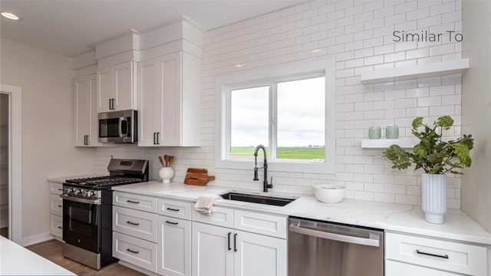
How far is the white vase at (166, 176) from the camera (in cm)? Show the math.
Edge pixels: (166, 166), (166, 183)
Real size ≈ 21.0 cm
Size in pixels = 183 - 166 = 17 px
Focal length ≈ 260 px
Depth = focal length · real size / size in pixels = 260 · 21.0 / 17 = 321.2 cm
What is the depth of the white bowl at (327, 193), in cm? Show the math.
Edge pixels: (313, 193), (345, 193)
Real size ≈ 25.6 cm
Size in pixels = 345 - 313 = 32 px
Depth = focal length · real size / size in pixels = 260 · 25.6 / 32 = 208.0 cm
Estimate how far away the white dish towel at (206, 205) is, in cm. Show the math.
Edge pixels: (197, 198), (222, 198)
Real size ≈ 21.8 cm
Size in pixels = 222 - 197 = 25 px
Depth = focal length · real size / size in pixels = 260 · 21.8 / 25 = 226.7 cm
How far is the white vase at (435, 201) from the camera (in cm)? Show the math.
Edge pixels: (433, 173), (433, 224)
Real size ≈ 30.0 cm
Size in pixels = 224 - 173 = 51 px
Depth = focal length · real size / size in pixels = 260 · 30.0 / 51 = 152.9 cm
